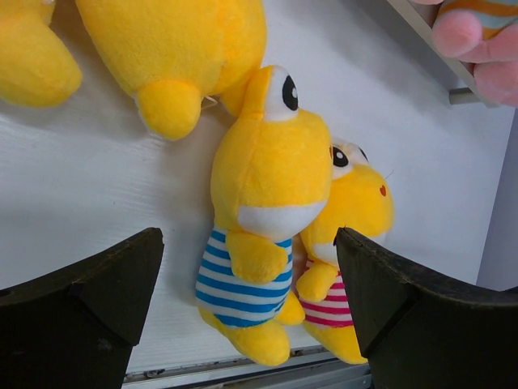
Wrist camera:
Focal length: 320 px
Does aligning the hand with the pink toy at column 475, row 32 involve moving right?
yes
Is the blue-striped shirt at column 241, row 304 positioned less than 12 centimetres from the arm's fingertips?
yes
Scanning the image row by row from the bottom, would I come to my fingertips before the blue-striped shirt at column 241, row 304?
no
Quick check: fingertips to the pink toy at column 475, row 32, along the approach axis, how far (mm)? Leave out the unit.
210
